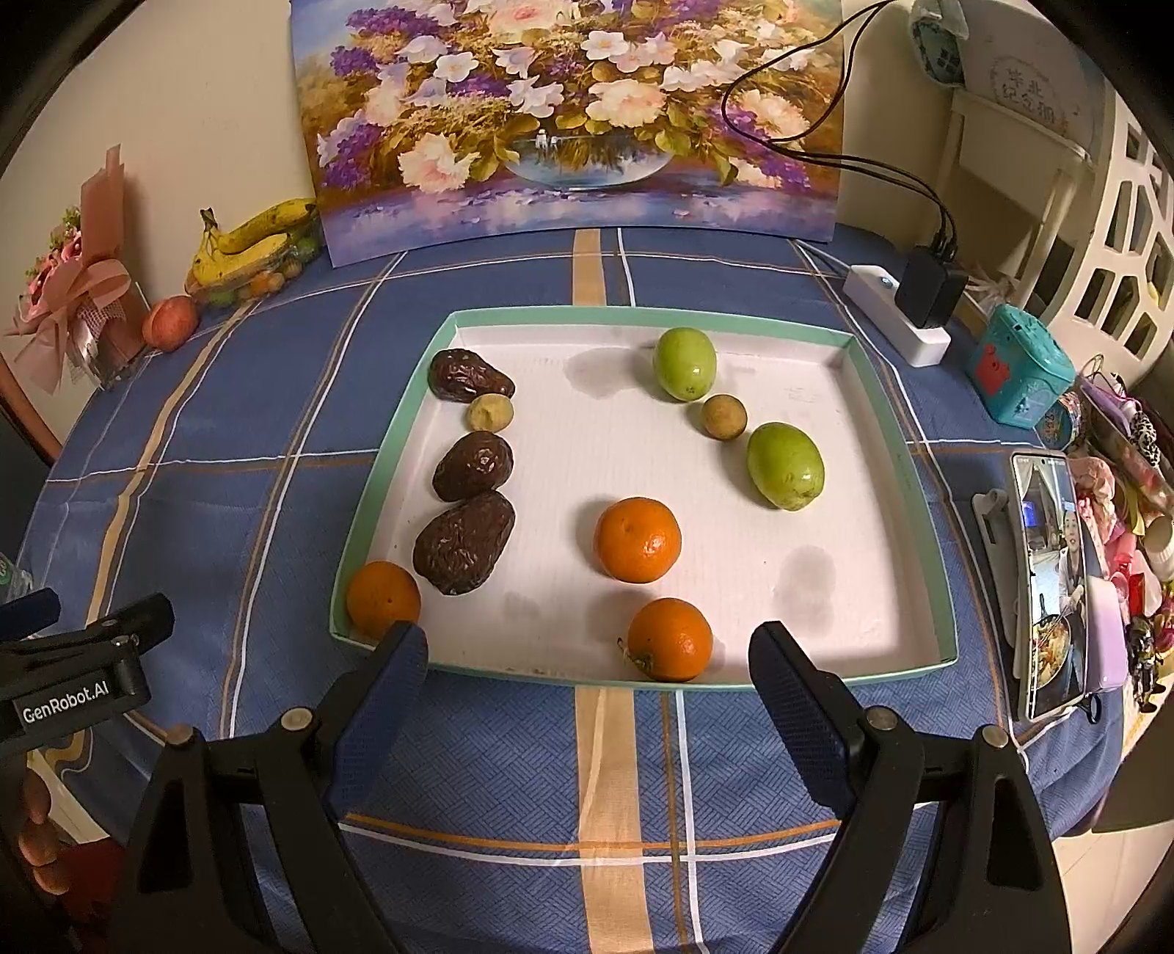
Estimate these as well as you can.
- For a narrow frame that holds only half the photo, left or right, which half should go in so the part of the tray at 853,574 is excluded?
- Left.
- Ranked by vertical place in the image, with rank 1 nearest the top edge, which of the orange at 637,534 or the flower painting has the lower-numbered rank?
- The flower painting.
